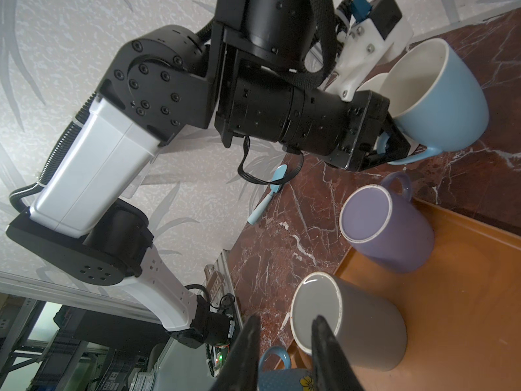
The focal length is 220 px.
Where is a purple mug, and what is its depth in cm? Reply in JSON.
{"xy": [386, 228], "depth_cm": 24.1}
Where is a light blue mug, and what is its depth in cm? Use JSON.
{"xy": [432, 89], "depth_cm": 20.5}
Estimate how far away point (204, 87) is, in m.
0.16
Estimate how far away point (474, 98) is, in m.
0.22
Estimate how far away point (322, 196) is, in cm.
49.7
